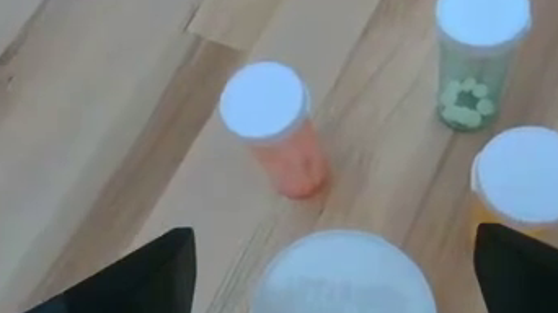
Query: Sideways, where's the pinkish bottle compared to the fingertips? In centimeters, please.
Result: Left by 1.5 centimeters.
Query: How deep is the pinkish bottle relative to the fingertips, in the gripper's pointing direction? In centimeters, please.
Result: About 5.9 centimeters.
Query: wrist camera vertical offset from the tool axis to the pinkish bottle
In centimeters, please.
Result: Up by 1.7 centimeters.
